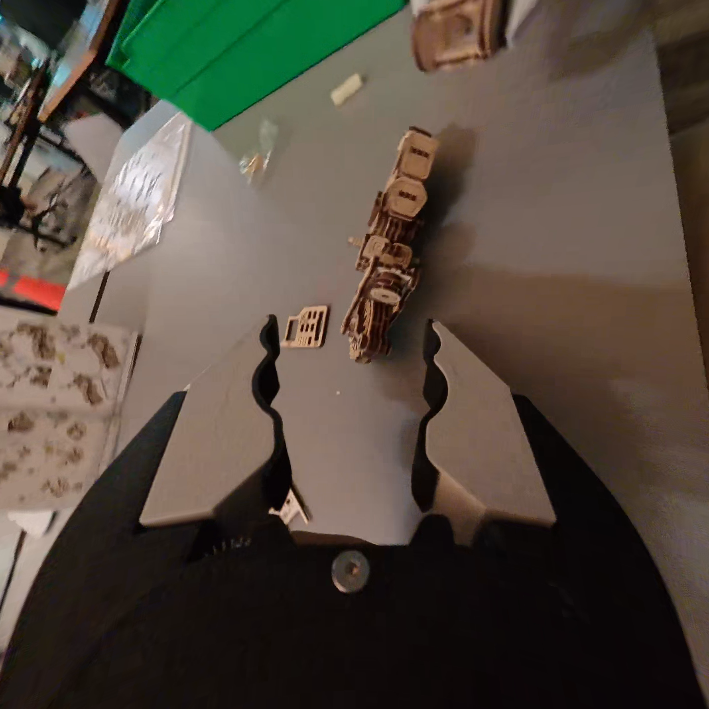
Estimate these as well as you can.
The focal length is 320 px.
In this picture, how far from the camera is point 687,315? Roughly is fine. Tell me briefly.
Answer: The depth is 12 cm.
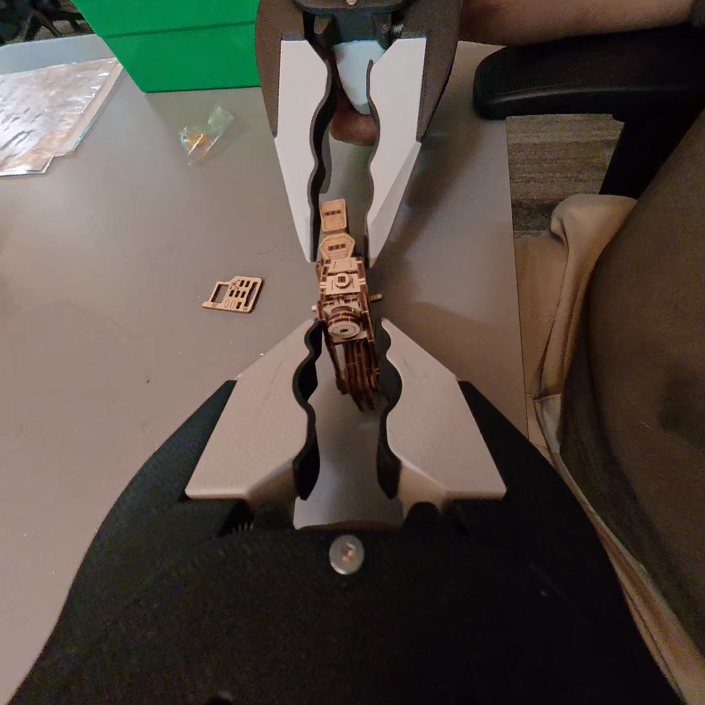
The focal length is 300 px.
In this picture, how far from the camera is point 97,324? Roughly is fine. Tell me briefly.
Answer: The depth is 22 cm.
